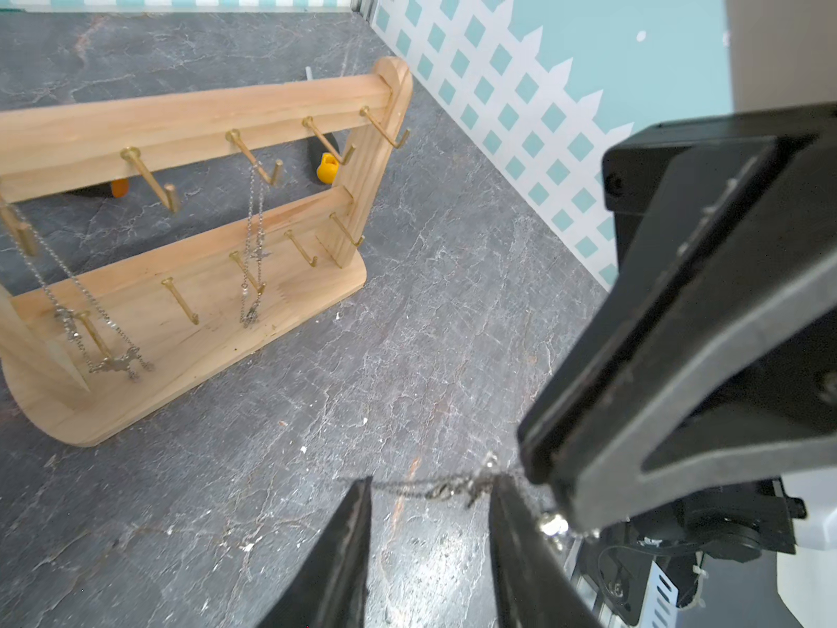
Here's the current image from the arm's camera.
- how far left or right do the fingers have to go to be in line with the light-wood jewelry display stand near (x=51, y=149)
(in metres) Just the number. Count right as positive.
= -0.127
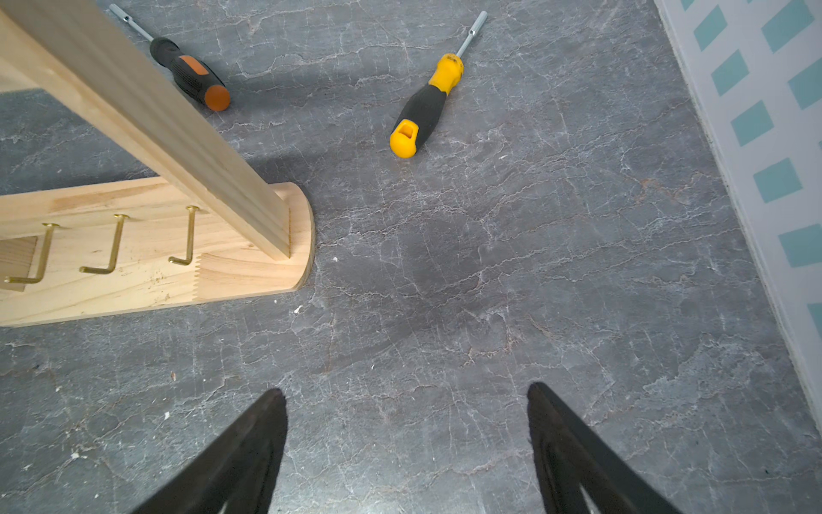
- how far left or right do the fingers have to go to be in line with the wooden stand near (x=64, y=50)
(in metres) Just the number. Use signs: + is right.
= -0.100
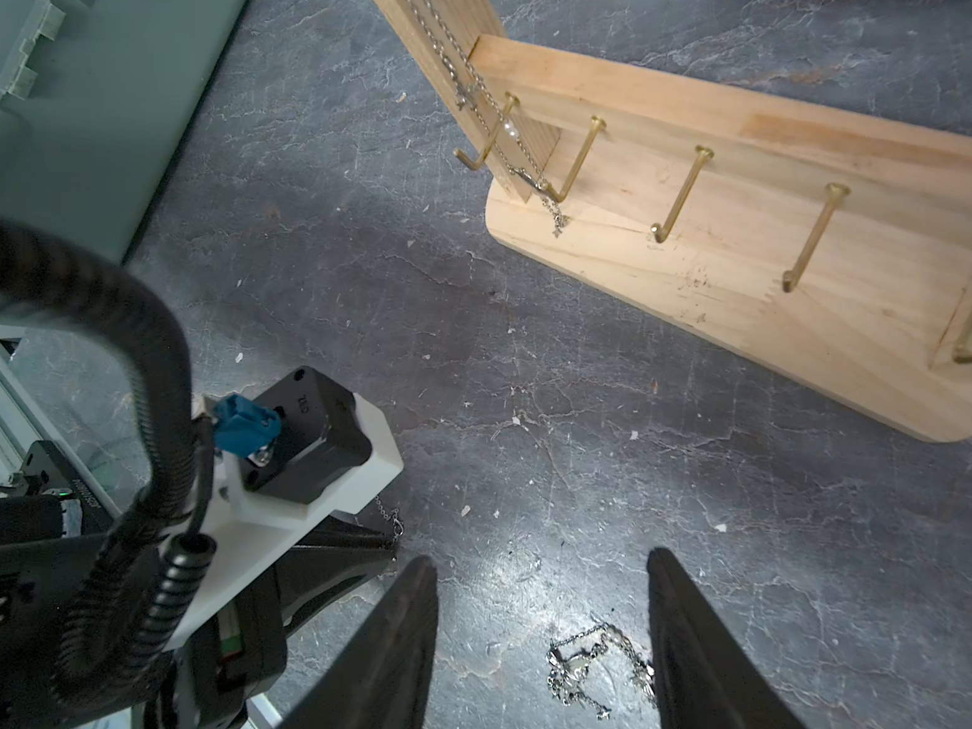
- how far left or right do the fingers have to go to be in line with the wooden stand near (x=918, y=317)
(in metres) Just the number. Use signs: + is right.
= 0.157
